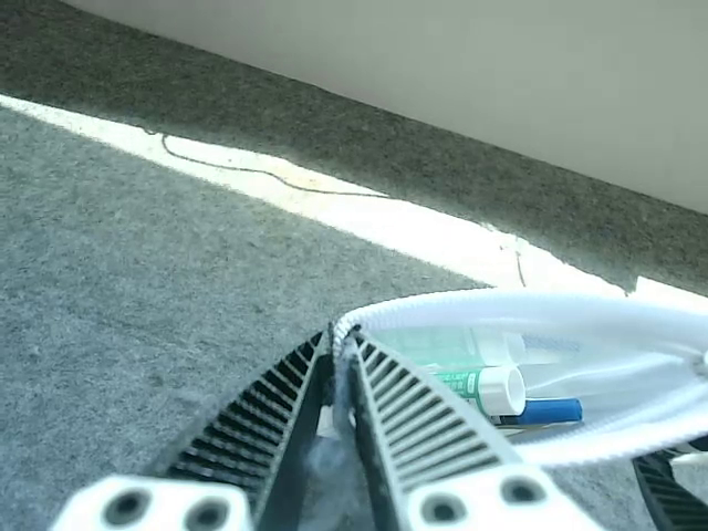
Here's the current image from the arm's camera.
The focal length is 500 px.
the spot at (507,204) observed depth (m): 0.451
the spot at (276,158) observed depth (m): 0.425
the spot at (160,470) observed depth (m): 0.085
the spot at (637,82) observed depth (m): 0.415
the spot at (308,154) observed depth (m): 0.435
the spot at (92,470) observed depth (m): 0.270
